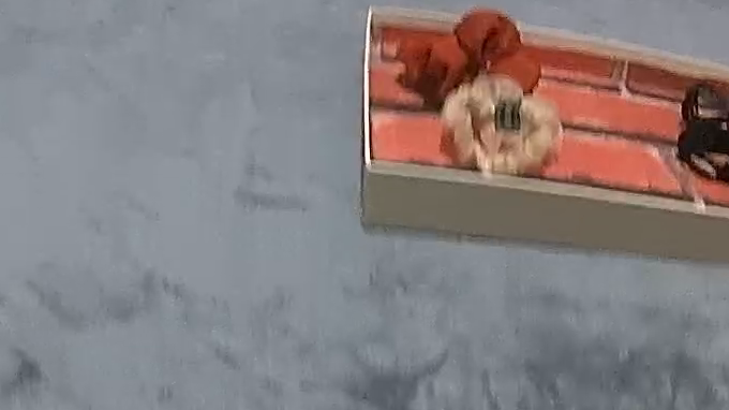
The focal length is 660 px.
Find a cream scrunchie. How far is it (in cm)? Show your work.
Position in the image: (486, 146)
Edge pixels: (447, 98), (549, 158)
Apparent span = √((549 − 447)² + (158 − 98)²) = 118 px
Real span ≈ 6.6 cm
Depth = focal length × real span ÷ apparent span = 660 × 6.6 ÷ 118 = 36.9 cm
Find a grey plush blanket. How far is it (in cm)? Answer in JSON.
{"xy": [51, 219], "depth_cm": 30.3}
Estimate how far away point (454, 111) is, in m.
0.36
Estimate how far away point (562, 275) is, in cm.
29.5
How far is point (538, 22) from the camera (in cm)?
58.0
